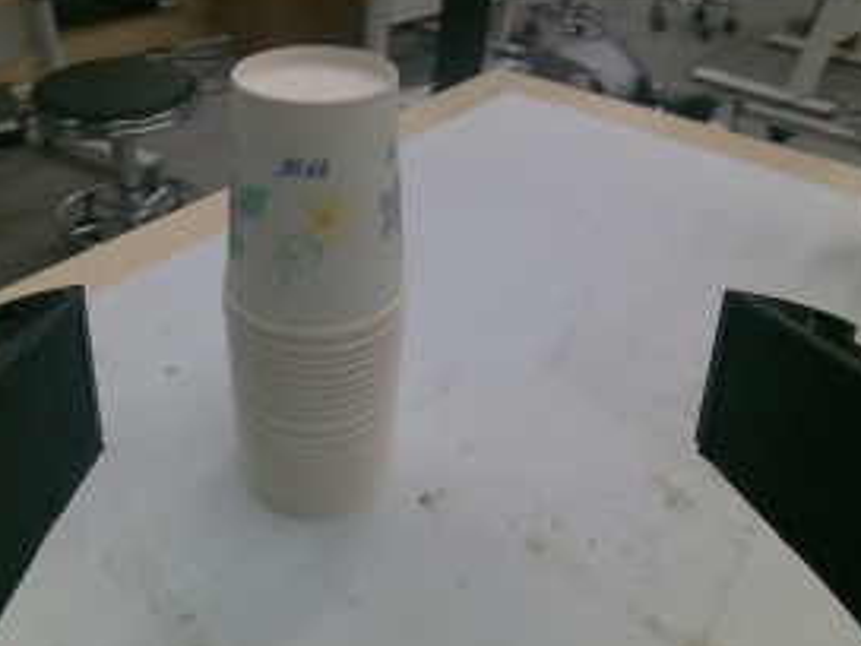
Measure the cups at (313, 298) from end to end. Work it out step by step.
True size ~ 19.4 cm
Opposite edges: (313, 45), (313, 517)
Size in the image = 517 - 45 = 472 px
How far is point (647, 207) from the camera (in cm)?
53.8
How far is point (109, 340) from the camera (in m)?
0.40
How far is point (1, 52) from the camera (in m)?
1.71
